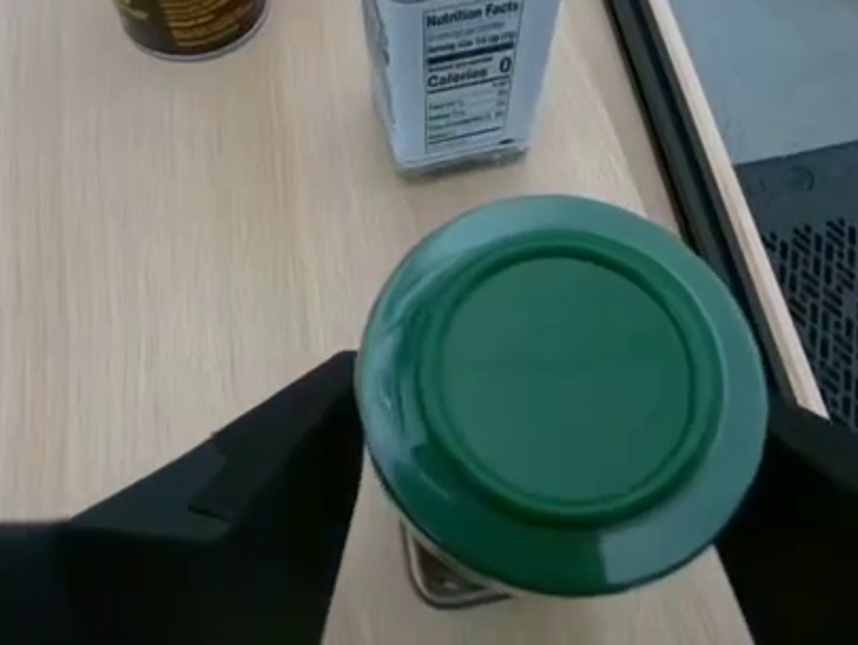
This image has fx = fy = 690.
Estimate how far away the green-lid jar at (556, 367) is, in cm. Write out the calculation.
Actual span: about 4.3 cm
Opposite edges: (525, 197), (598, 594)
Apparent span = sqrt((598 - 525)^2 + (594 - 197)^2) = 404 px
Depth = focal length * actual span / apparent span = 690 * 4.3 / 404 = 7.3 cm
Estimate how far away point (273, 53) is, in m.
0.23
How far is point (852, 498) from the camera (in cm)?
6.6
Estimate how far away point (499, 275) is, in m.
0.08
